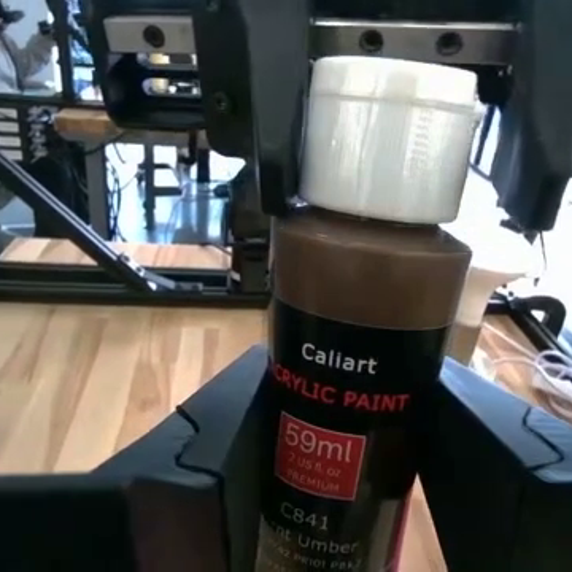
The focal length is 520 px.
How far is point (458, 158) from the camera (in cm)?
7.5
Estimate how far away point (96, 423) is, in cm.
47.8
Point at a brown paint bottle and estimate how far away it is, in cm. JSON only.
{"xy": [371, 267], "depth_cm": 7.4}
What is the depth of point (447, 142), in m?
0.072
